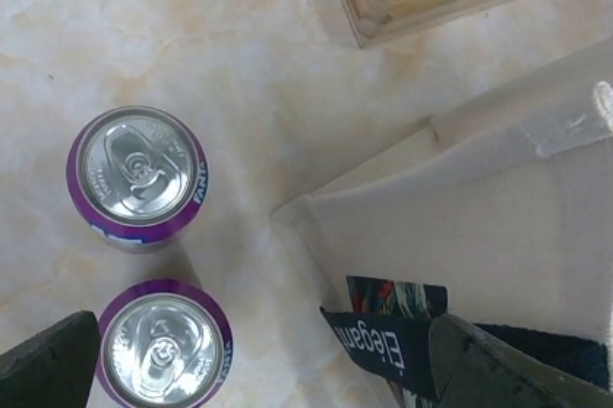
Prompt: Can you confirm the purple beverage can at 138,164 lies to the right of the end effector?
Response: Nope

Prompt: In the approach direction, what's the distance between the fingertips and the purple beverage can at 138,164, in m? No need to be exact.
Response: 0.11

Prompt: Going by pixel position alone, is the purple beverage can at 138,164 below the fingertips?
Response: Nope

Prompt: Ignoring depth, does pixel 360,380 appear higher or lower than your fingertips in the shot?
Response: Lower

